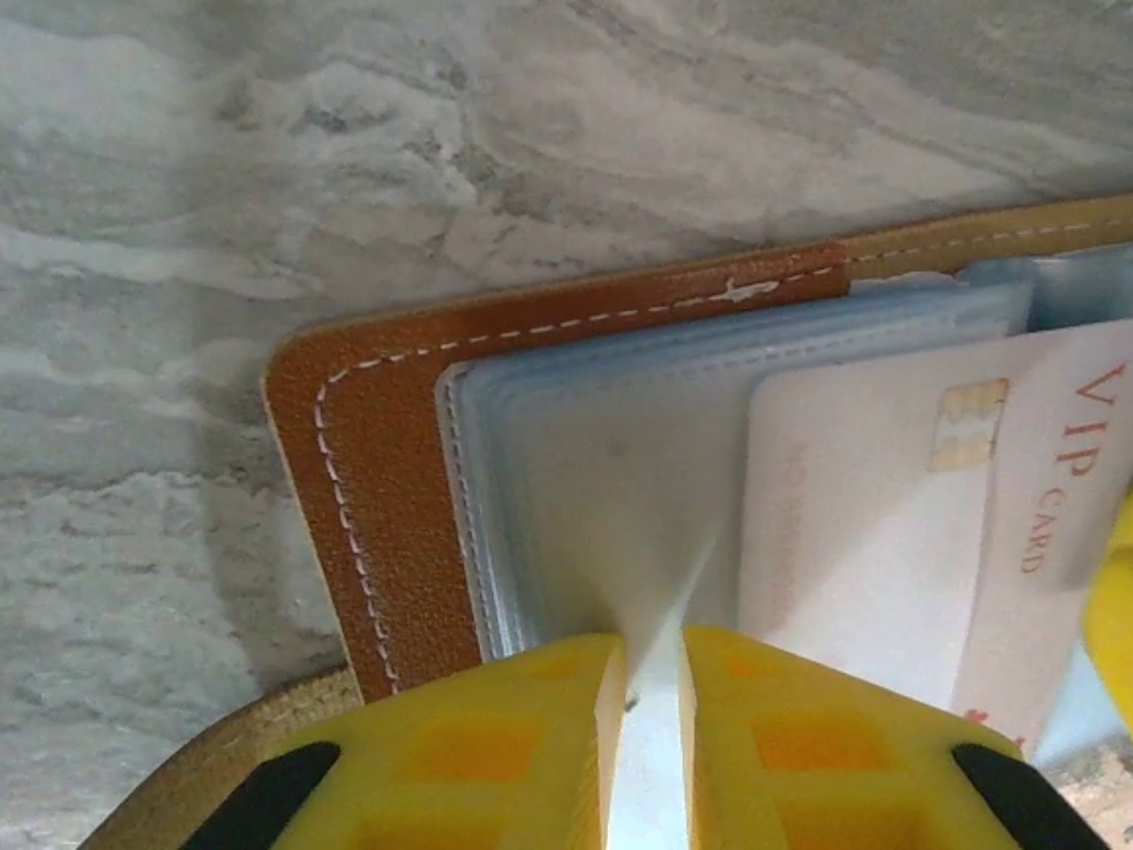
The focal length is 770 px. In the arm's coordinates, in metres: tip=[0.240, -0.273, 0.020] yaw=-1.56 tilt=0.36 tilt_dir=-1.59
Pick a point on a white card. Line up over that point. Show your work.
White card: pixel (895, 471)
Going straight down, the gripper lands at: (644, 669)
Offset right in the picture ~ 0.030 m
Offset up in the picture ~ 0.025 m
Picture right, in the arm's axes = (cos(yaw), sin(yaw)) = (cos(-1.56), sin(-1.56)) = (0.011, -1.000)
Picture up, in the arm's axes = (-sin(yaw), cos(yaw)) = (1.000, 0.011)
Move = offset right * picture right + offset up * picture up = 0.030 * (0.011, -1.000) + 0.025 * (1.000, 0.011) = (0.025, -0.030) m
Goal = tip + move = (0.240, -0.273) + (0.025, -0.030) = (0.265, -0.303) m
Length of the move = sqrt(0.025**2 + (-0.030)**2) = 0.039 m
Lined up before the move (within 0.02 m)? 0.039 >= 0.02, so no
